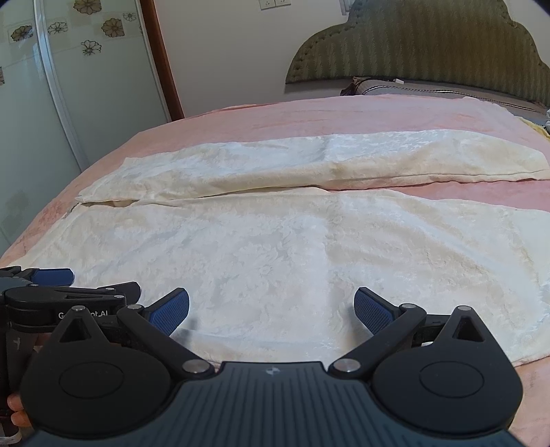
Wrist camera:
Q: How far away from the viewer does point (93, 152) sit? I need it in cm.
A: 98.9
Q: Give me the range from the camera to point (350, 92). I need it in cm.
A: 118.5
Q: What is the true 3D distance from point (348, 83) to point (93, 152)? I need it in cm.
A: 144.8
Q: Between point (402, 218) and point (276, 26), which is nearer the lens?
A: point (402, 218)
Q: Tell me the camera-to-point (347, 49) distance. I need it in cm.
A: 112.7
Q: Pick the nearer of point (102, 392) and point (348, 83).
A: point (102, 392)
